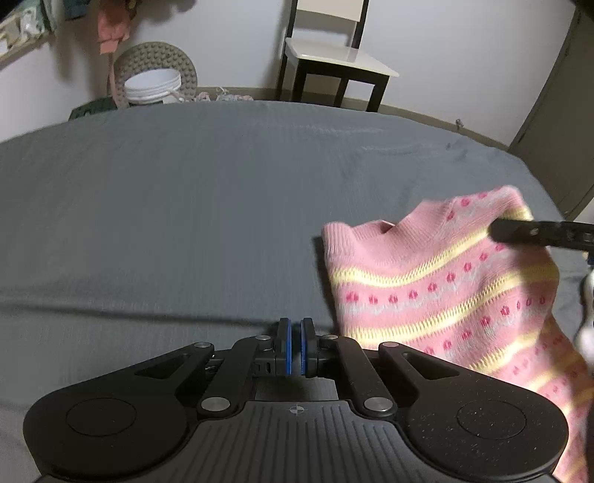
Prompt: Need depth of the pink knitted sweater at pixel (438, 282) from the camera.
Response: 7.0 in

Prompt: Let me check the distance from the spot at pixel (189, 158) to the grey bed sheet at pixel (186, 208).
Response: 2.8 in

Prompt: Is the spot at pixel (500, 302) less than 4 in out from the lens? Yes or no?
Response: No

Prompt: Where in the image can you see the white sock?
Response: Not found

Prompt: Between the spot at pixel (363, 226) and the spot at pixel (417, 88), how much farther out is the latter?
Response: 44.6 in

